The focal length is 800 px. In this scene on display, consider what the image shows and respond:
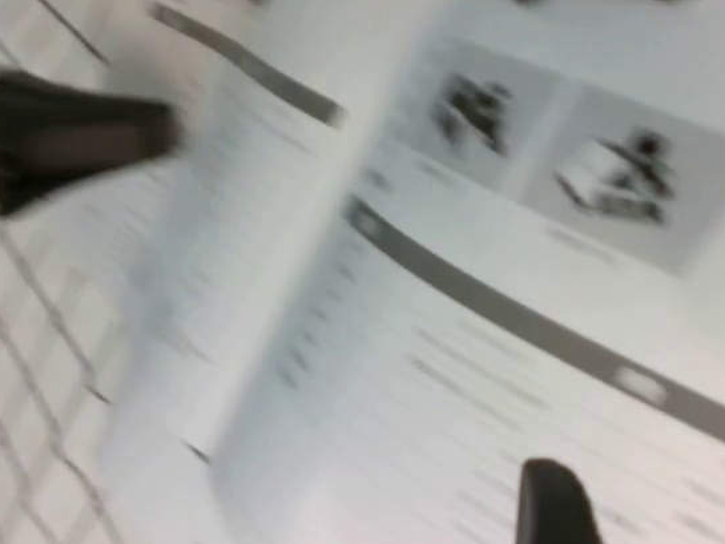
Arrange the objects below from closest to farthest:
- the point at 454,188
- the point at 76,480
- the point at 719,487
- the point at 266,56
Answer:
the point at 719,487
the point at 454,188
the point at 266,56
the point at 76,480

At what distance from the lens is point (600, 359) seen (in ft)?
0.633

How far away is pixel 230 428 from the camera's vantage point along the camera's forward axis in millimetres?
287

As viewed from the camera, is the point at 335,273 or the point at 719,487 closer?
the point at 719,487

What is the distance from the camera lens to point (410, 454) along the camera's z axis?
0.749 ft

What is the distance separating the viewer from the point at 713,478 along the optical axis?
0.181m

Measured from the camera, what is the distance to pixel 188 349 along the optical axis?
1.029 ft

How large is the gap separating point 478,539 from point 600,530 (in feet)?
0.105

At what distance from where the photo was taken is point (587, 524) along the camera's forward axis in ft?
0.314

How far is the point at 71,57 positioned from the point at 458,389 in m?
0.270

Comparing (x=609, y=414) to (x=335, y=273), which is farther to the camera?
(x=335, y=273)

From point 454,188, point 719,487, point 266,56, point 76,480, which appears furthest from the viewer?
point 76,480

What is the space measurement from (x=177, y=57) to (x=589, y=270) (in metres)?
0.203

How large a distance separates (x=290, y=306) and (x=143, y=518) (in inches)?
5.03

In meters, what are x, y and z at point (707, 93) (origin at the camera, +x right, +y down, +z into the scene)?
(0.077, -0.040, 0.184)

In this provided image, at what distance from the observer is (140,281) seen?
13.36 inches

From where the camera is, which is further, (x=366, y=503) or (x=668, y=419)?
(x=366, y=503)

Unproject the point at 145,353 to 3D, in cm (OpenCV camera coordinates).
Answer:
(-9.0, 3.4, 33.5)

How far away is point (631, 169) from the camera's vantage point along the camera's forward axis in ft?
0.638

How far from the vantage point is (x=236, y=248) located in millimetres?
297

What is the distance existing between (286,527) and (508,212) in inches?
5.10

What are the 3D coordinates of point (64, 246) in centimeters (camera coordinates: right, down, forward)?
(-14.0, -1.2, 38.2)
